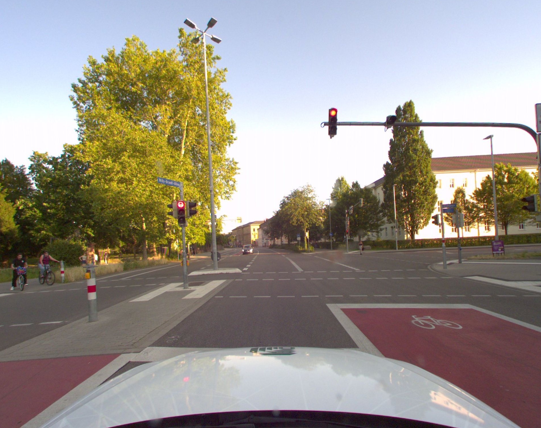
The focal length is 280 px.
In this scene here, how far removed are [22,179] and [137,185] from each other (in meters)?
35.8

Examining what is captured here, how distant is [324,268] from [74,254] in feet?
94.3

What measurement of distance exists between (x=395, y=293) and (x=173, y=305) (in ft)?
20.7

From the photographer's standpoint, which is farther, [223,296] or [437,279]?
[437,279]

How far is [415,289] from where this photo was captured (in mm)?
8697

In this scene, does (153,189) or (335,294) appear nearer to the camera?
(335,294)

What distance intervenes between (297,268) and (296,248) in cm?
3468

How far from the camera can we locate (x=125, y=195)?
80.0 feet

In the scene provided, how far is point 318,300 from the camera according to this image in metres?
7.15

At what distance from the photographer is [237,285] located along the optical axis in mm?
10049

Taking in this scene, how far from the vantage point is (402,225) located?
43527mm

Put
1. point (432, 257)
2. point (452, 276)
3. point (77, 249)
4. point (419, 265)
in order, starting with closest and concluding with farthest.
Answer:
point (452, 276) → point (419, 265) → point (432, 257) → point (77, 249)

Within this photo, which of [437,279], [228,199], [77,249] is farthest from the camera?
[228,199]

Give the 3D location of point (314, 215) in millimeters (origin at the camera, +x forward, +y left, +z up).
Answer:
(41322, -6540, -312)

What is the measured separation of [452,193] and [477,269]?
45.6 m

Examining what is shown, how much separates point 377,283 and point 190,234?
102 ft

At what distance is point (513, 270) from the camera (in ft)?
40.8

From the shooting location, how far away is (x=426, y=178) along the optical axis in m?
38.5

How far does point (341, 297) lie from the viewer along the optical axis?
760 cm

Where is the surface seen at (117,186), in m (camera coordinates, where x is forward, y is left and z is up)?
(24.98, 13.67, 2.33)

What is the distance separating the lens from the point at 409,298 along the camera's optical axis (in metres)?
7.33

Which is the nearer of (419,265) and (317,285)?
(317,285)

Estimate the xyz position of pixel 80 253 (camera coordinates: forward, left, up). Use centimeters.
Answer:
(3092, 2155, -442)
